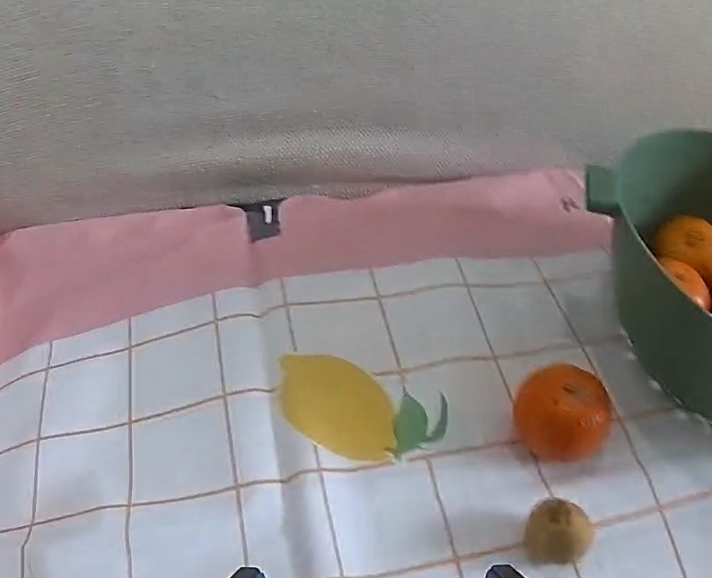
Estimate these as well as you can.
- What's the additional depth of point 120,297 compared with point 647,403? Measure in centimeters.
- 6.0 cm
- Could you check if point 273,109 is closer to the camera than 20 cm?
- No
- What distance separates point 50,38 from the camera? Measure in centimeters.
- 39.0 cm
